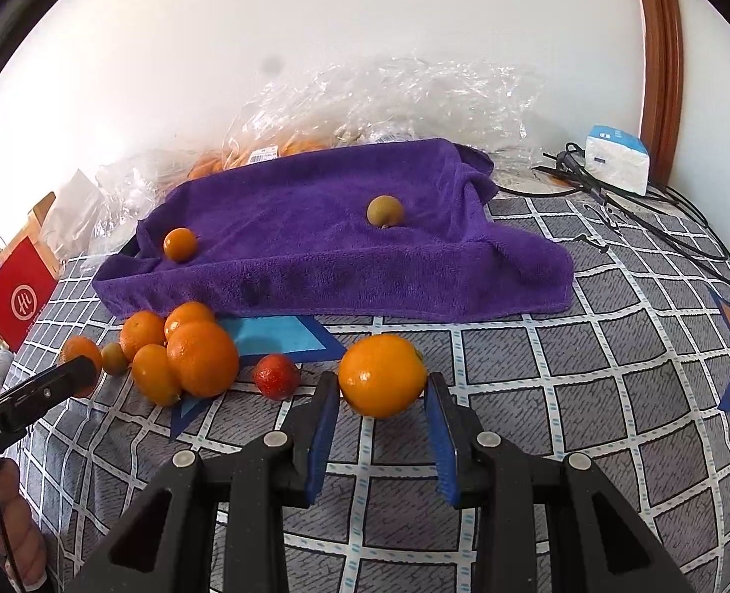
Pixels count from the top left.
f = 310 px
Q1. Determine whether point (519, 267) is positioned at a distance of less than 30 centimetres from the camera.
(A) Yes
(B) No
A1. (A)

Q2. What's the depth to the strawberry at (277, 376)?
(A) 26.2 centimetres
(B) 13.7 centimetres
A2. (B)

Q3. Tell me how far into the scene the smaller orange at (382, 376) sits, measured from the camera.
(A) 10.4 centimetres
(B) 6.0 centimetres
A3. (A)

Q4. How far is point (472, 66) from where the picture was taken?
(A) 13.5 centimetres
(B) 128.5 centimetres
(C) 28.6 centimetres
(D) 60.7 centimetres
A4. (C)

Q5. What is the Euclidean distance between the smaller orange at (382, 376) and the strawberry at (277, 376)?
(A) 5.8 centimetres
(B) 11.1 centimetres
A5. (A)

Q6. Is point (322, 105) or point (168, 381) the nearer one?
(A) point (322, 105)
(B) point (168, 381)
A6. (B)

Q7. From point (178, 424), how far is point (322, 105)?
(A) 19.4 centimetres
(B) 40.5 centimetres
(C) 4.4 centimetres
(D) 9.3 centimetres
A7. (B)

